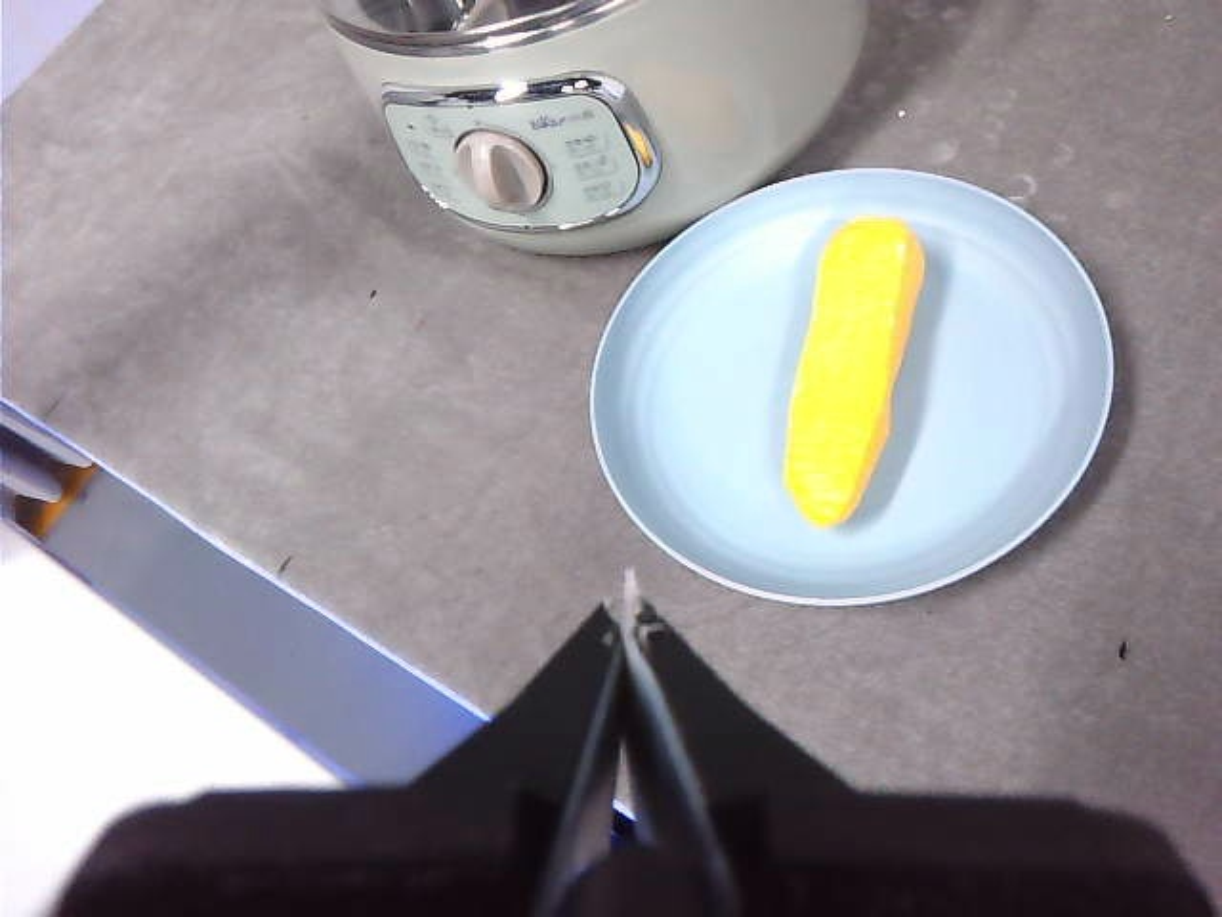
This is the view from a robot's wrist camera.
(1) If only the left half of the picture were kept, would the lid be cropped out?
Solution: no
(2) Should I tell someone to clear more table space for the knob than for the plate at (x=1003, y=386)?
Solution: no
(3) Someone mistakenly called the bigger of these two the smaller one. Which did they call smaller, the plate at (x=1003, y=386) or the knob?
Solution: the plate
